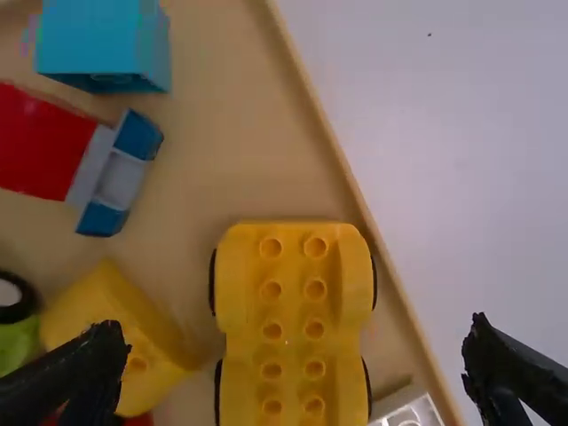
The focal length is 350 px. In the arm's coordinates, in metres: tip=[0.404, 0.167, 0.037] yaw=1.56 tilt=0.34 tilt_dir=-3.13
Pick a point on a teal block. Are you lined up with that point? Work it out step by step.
Teal block: pixel (102, 45)
Where the gripper would land: (294, 302)
Offset right in the image ≈ -0.059 m
Offset up in the image ≈ 0.086 m
Image right, in the arm's axes = (cos(yaw), sin(yaw)) = (cos(1.56), sin(1.56)) = (0.011, 1.000)
Image up, in the arm's axes = (-sin(yaw), cos(yaw)) = (-1.000, 0.011)
Move = offset right × image right + offset up × image up = -0.059 × (0.011, 1.000) + 0.086 × (-1.000, 0.011) = (-0.087, -0.058) m
Target = tip + move = (0.404, 0.167) + (-0.087, -0.058) = (0.317, 0.109) m
Distance to move = √((-0.087)² + (-0.058)²) = 0.105 m
Lined up (within 0.02 m)? 0.105 ≥ 0.02, so no
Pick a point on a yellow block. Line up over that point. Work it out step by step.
Yellow block: pixel (152, 343)
Where the gripper would land: (294, 302)
Offset right in the image ≈ -0.055 m
Offset up in the image ≈ -0.019 m
Image right, in the arm's axes = (cos(yaw), sin(yaw)) = (cos(1.56), sin(1.56)) = (0.011, 1.000)
Image up, in the arm's axes = (-sin(yaw), cos(yaw)) = (-1.000, 0.011)
Move = offset right × image right + offset up × image up = -0.055 × (0.011, 1.000) + (-0.019) × (-1.000, 0.011) = (0.018, -0.055) m
Target = tip + move = (0.404, 0.167) + (0.018, -0.055) = (0.422, 0.112) m
Distance to move = √(0.018² + (-0.055)²) = 0.058 m
Already lined up (within 0.02 m)? 0.058 ≥ 0.02, so no
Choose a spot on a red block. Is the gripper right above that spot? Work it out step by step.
Red block: pixel (44, 146)
Where the gripper would land: (294, 302)
Offset right in the image ≈ -0.083 m
Offset up in the image ≈ 0.056 m
Image right, in the arm's axes = (cos(yaw), sin(yaw)) = (cos(1.56), sin(1.56)) = (0.011, 1.000)
Image up, in the arm's axes = (-sin(yaw), cos(yaw)) = (-1.000, 0.011)
Move = offset right × image right + offset up × image up = -0.083 × (0.011, 1.000) + 0.056 × (-1.000, 0.011) = (-0.057, -0.082) m
Target = tip + move = (0.404, 0.167) + (-0.057, -0.082) = (0.347, 0.085) m
Distance to move = √((-0.057)² + (-0.082)²) = 0.100 m
Lined up (within 0.02 m)? 0.100 ≥ 0.02, so no
